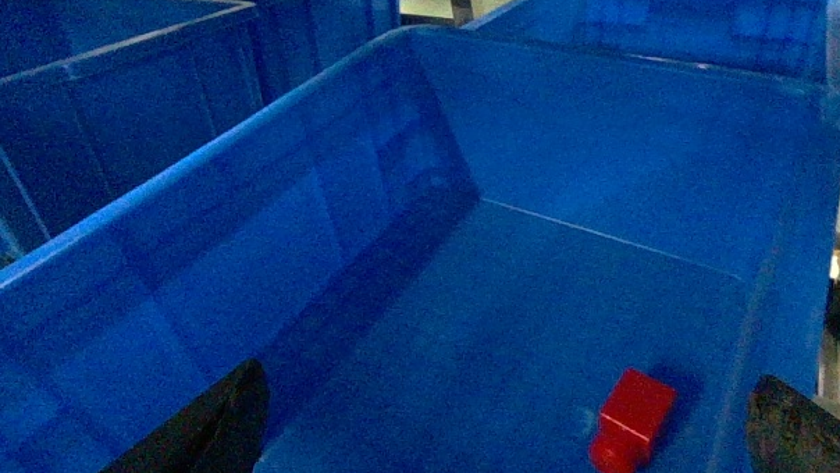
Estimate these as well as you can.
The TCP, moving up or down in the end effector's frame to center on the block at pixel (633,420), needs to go 7.1 inches down.
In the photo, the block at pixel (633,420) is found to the right of the gripper.
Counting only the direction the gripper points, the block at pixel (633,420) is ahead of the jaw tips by 5.0 inches.
